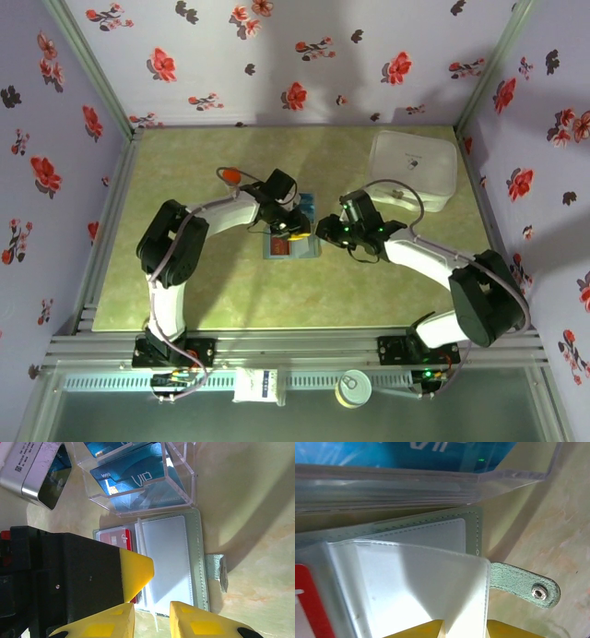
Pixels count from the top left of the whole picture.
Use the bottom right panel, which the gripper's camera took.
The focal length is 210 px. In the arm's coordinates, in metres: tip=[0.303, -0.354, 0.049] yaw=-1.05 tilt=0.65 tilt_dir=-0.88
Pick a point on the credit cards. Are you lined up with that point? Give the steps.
Credit cards: pixel (313, 615)
Where the gripper would land if lowered straight down: (429, 585)
Offset right in the image ≈ -0.056 m
Offset up in the image ≈ 0.011 m (measured in the arm's xy plane; from this camera angle, the point appears below the landing spot)
Image right, in the arm's axes = (cos(yaw), sin(yaw)) = (cos(-1.05), sin(-1.05)) = (0.498, -0.867)
Image up, in the arm's axes = (-sin(yaw), cos(yaw)) = (0.867, 0.498)
Move = offset right · image right + offset up · image up = -0.056 · (0.498, -0.867) + 0.011 · (0.867, 0.498) = (-0.018, 0.054) m
Goal = tip + move = (0.303, -0.354) + (-0.018, 0.054) = (0.285, -0.300) m
Distance to move = √((-0.018)² + 0.054²) = 0.057 m
Lined up (within 0.02 m)? 0.057 ≥ 0.02, so no
